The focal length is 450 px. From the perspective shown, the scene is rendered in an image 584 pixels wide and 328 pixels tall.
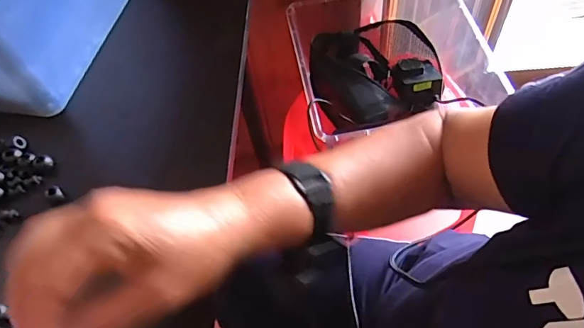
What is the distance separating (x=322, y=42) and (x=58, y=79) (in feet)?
1.489

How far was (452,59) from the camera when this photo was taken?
43.02 inches

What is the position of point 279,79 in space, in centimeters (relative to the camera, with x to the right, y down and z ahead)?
(-2.4, -19.4, 105.6)

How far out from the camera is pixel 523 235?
0.230 meters

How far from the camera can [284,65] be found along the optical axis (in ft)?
3.368

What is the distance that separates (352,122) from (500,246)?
0.519 meters

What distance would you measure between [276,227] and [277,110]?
32.40 inches

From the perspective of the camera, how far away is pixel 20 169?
1.463 ft

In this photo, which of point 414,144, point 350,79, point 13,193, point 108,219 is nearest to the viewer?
point 108,219

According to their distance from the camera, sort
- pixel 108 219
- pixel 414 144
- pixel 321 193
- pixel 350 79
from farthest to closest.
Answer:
pixel 350 79, pixel 414 144, pixel 321 193, pixel 108 219

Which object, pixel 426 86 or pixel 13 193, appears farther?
pixel 426 86

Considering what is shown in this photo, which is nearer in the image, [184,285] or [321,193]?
[184,285]

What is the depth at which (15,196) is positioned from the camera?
0.435 m

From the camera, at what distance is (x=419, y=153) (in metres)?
0.354

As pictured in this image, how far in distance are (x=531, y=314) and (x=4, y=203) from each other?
16.91 inches

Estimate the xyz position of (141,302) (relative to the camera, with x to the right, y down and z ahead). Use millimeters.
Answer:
(-81, 77, 263)

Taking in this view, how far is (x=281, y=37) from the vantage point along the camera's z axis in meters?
0.968

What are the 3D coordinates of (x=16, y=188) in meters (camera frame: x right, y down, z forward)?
(-0.240, 0.022, 0.437)

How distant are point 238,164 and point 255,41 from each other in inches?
13.30

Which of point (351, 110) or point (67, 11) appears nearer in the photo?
point (67, 11)

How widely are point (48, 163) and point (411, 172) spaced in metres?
0.330

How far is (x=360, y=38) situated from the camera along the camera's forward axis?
838 mm

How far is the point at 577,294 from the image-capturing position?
196mm
